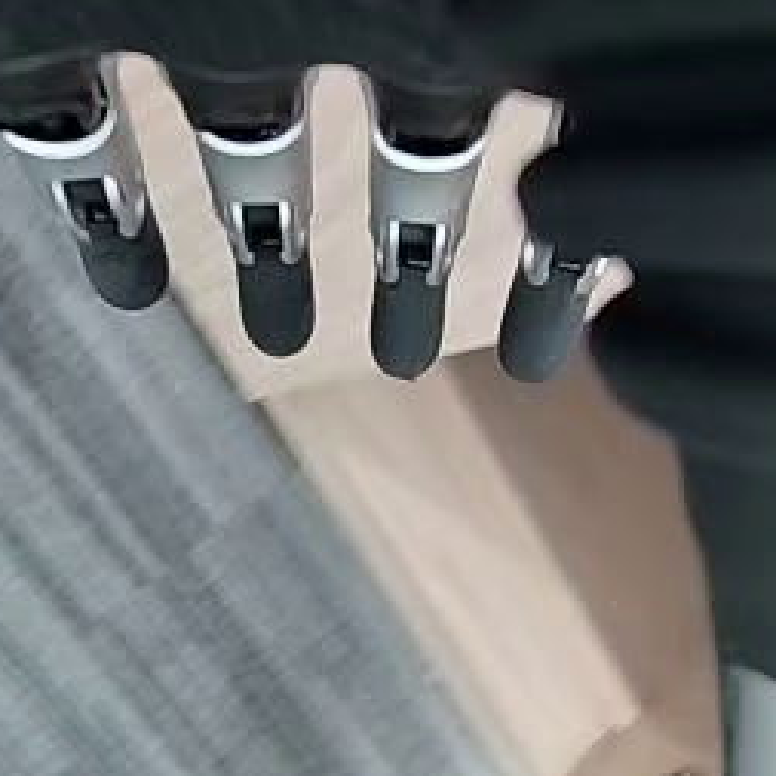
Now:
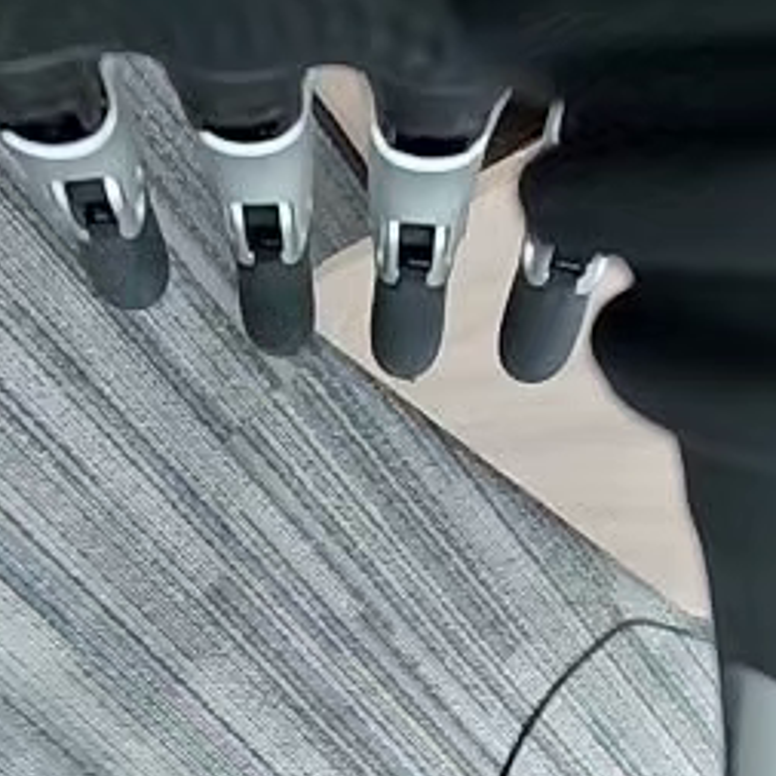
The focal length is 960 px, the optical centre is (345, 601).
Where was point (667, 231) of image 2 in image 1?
on the gripper
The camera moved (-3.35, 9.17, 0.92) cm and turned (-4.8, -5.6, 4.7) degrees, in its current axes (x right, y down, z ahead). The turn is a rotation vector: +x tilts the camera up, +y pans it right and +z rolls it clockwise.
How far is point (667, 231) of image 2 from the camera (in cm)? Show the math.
Match in image 1: it moves with the camera, so can't triangulate
Estimated depth: about 6.4 cm
